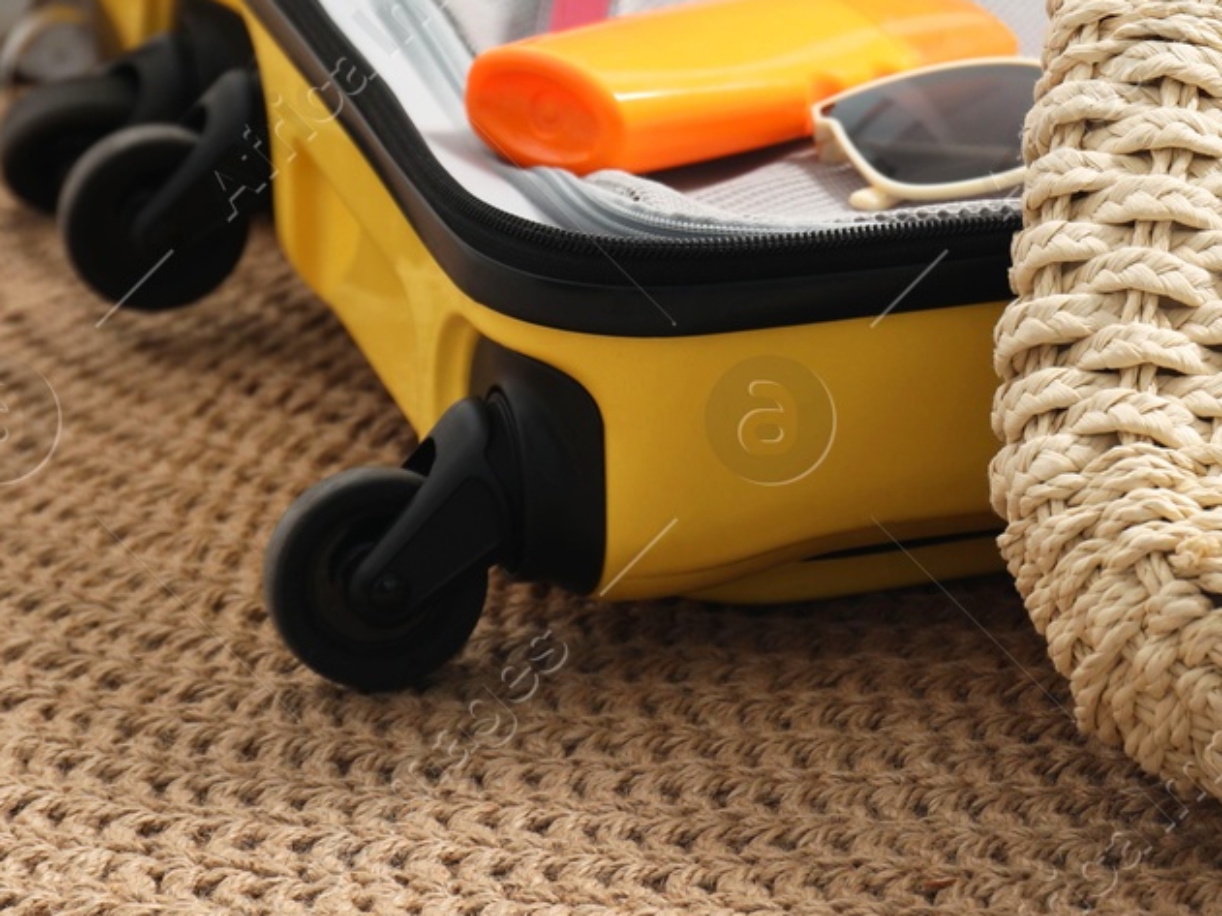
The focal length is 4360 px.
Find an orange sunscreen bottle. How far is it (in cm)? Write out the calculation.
Location: (713, 70)
Endpoints: (471, 121), (1004, 22)
Size in pixels = √((1004 - 471)² + (121 - 22)²) = 542 px
Actual size ≈ 14.7 cm
Distance from the camera = focal length × actual size / size in pixels = 4360 × 14.7 / 542 = 118.3 cm
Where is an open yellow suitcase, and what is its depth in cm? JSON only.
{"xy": [880, 332], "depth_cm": 109.4}
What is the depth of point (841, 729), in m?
1.105
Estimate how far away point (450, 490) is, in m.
1.086
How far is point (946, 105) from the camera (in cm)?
117.9
